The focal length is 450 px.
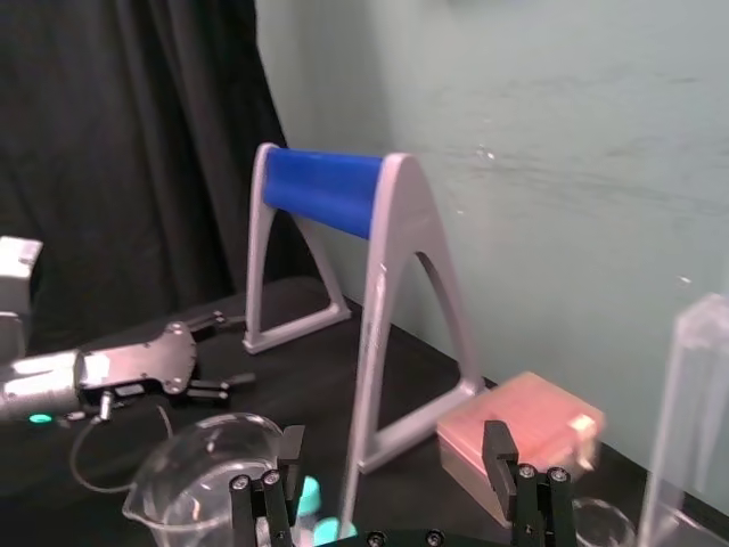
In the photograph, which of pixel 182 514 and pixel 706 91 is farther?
pixel 706 91

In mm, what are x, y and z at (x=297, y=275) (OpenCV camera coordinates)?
(-187, -15, 1185)

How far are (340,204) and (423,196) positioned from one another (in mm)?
93

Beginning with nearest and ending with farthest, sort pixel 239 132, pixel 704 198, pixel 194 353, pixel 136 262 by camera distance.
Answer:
pixel 194 353 < pixel 704 198 < pixel 239 132 < pixel 136 262

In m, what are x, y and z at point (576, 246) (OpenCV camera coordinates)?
(0.311, -0.051, 0.667)

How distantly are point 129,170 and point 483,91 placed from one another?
2.749 feet

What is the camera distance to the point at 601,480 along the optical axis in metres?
0.375

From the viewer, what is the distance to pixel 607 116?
22.44 inches

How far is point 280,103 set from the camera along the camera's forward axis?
138.8 centimetres

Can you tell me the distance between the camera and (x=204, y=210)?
3.554 feet

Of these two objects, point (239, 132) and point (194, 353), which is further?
point (239, 132)

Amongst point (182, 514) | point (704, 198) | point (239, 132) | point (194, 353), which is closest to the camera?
point (182, 514)

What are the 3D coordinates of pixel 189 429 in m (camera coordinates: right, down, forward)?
(-0.126, 0.104, 0.314)

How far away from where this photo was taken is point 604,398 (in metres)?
0.711

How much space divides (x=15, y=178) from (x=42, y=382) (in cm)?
97.3

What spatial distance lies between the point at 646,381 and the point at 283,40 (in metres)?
1.206

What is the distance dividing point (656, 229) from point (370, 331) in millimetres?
420

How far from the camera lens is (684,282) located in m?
0.554

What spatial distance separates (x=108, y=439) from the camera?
500mm

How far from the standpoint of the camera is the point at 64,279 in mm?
1182

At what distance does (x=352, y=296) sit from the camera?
1397mm

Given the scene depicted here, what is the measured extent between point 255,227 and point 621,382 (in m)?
0.583

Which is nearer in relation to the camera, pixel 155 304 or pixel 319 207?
pixel 319 207
